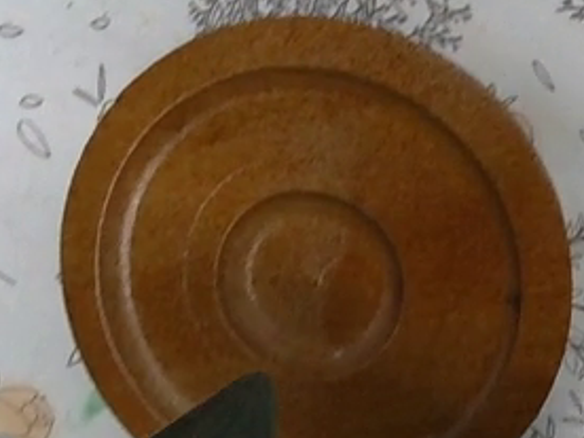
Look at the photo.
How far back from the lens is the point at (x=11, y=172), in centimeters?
20.3
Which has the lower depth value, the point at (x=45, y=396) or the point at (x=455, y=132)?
point at (x=455, y=132)
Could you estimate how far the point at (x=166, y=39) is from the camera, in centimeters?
18.8
